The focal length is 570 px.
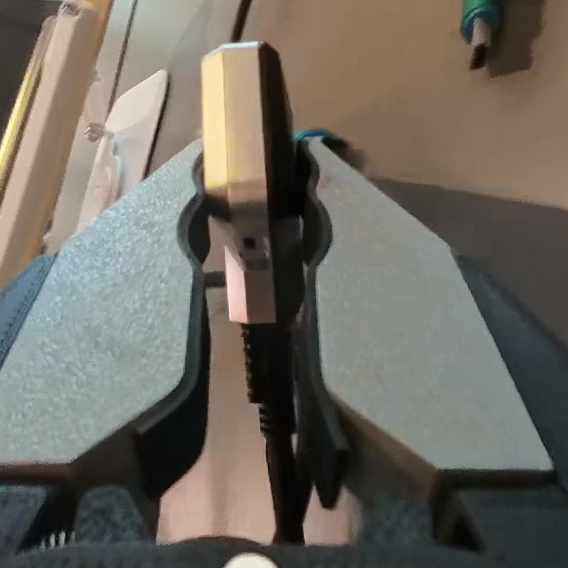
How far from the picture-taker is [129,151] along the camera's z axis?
460 mm

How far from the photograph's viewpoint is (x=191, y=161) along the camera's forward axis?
0.382 feet

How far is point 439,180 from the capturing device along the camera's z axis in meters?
0.176

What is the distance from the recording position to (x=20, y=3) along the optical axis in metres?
0.348

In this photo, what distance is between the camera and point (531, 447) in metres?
0.071

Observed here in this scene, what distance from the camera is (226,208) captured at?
0.366 ft
